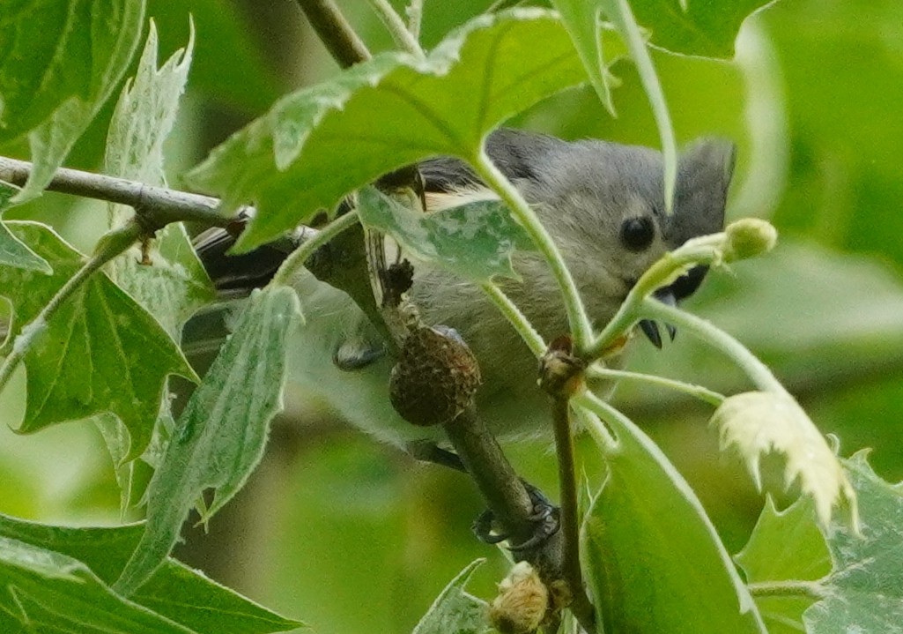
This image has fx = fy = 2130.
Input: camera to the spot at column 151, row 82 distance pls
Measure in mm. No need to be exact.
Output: 517 mm from the camera.
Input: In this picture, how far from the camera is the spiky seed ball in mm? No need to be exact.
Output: About 489 mm from the camera.
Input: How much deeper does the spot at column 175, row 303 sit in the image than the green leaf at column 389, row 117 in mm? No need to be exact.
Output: Approximately 135 mm.
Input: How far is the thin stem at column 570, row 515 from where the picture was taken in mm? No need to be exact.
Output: It's 448 mm away.
